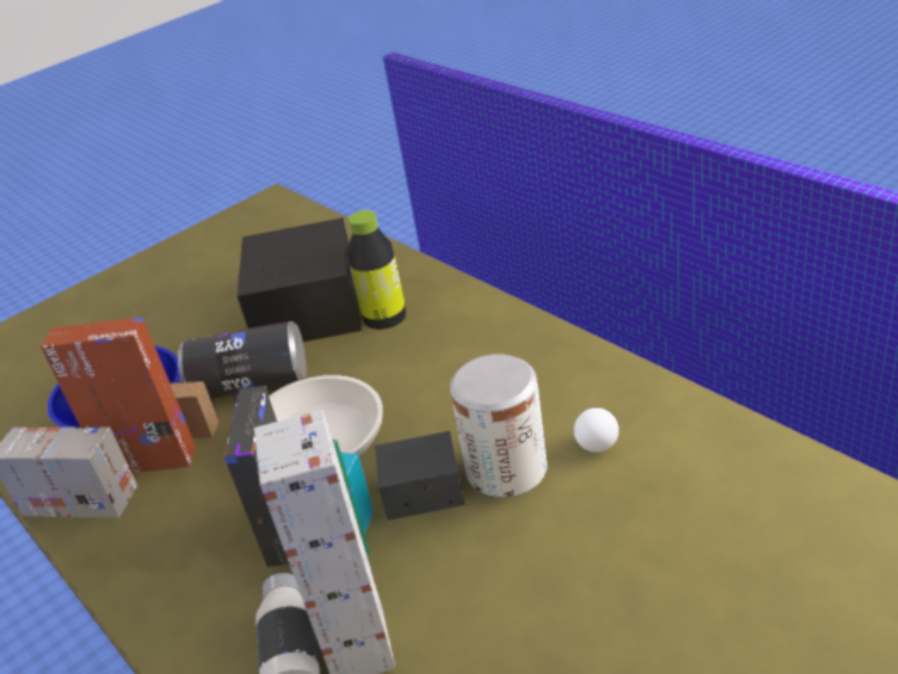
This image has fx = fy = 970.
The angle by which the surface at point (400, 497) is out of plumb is 2 deg.
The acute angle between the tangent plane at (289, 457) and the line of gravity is 90 deg.
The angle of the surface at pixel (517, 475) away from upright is 0 deg.
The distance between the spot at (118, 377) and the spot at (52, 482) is 11.7 cm.
